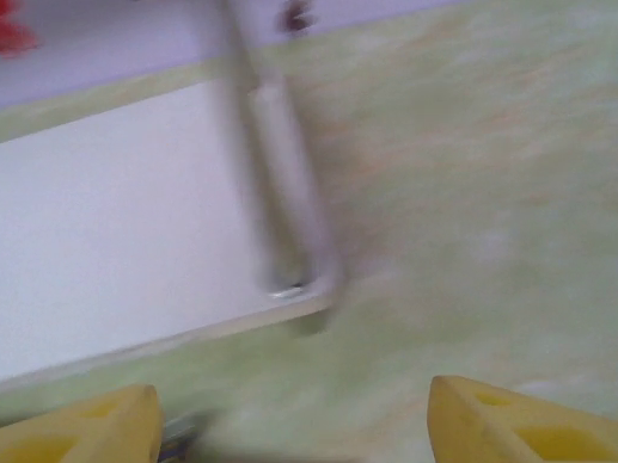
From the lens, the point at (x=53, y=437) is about 2.7 in away.
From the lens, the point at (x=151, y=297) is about 9.6 in away.
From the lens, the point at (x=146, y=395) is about 3.4 in away.
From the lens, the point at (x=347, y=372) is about 11.0 in away.
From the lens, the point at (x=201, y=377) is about 11.4 in away.
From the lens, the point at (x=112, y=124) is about 13.1 in away.
